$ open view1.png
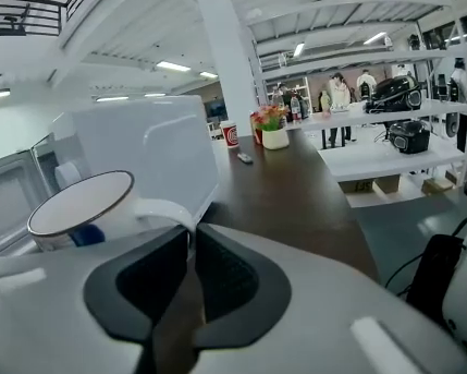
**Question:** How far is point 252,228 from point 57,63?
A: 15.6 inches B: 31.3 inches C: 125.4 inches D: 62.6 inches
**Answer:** C

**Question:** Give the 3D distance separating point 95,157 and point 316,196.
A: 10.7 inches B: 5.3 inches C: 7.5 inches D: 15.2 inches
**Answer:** D

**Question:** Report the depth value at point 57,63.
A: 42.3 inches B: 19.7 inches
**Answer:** A

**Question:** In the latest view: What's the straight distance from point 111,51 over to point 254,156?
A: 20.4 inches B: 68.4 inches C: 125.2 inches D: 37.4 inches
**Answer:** C

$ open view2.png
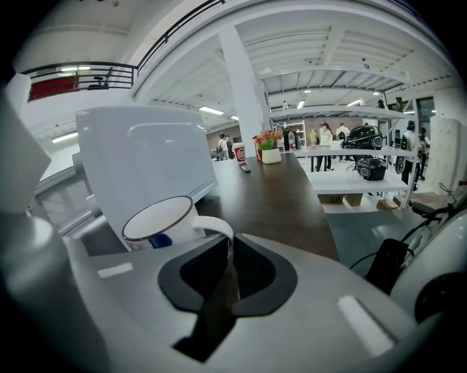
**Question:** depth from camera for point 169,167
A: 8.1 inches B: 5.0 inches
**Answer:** A

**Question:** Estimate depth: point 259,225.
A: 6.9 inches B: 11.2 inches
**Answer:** A

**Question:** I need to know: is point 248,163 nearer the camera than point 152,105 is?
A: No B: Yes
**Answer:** B

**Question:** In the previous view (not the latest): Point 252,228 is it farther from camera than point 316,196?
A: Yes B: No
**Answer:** B

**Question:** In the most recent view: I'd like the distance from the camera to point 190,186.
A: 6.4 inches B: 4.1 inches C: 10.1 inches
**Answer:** C

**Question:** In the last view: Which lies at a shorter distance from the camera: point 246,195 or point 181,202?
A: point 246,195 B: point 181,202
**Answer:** B

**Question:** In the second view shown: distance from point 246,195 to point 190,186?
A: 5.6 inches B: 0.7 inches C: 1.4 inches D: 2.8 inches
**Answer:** A

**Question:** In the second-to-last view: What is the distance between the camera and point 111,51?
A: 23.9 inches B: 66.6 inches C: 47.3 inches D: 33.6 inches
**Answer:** B

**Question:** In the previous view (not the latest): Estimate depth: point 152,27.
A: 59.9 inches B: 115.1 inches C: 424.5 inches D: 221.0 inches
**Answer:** A

